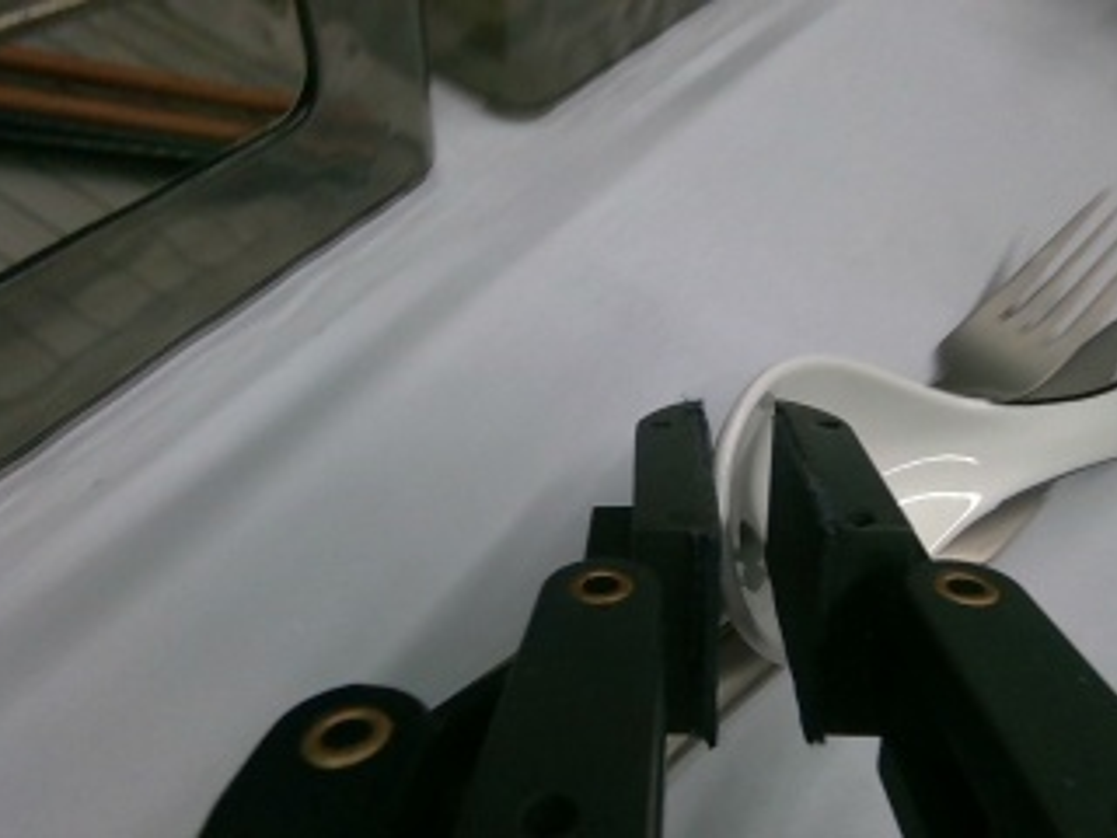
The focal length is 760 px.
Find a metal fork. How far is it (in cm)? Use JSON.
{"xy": [1041, 312], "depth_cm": 19.2}
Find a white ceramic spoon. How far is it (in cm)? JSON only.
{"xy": [961, 452], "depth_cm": 14.4}
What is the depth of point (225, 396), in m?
0.139
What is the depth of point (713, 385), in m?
0.160
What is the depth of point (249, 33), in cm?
18.3
